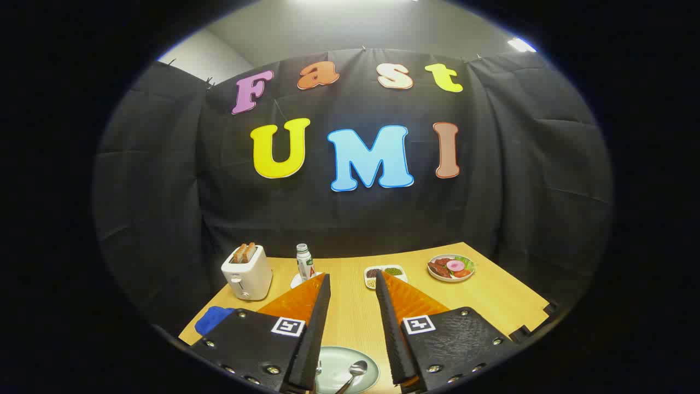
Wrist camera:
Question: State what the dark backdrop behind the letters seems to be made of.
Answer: The backdrop seems to be made of black fabric.

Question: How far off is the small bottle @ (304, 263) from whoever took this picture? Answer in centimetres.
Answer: 52.9

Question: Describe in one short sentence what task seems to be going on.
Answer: A two-fingered gripper seems to be about to handle food or tableware in a breakfast-like setup.

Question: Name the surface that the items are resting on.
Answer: A light wooden table

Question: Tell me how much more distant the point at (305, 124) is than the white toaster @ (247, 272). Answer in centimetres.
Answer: 28.6

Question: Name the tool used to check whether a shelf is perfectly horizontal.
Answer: A spirit level

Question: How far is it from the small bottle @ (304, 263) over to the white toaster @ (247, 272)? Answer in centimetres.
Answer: 18.8

